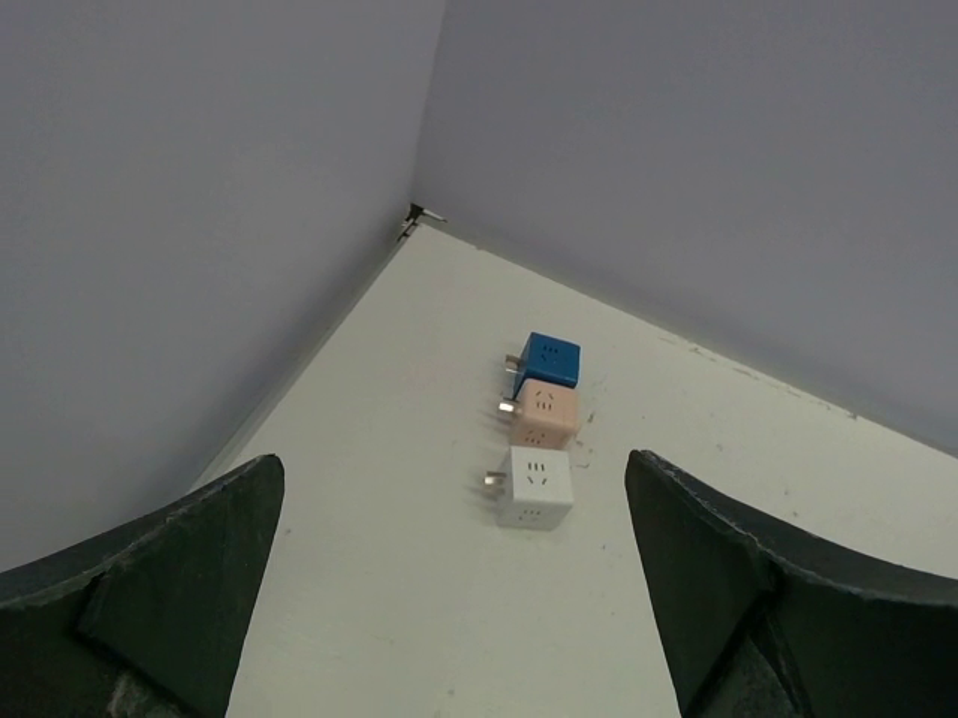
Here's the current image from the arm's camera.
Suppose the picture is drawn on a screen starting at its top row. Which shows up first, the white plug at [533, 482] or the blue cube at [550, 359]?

the blue cube

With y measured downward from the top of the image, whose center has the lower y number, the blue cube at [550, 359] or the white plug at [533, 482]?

the blue cube

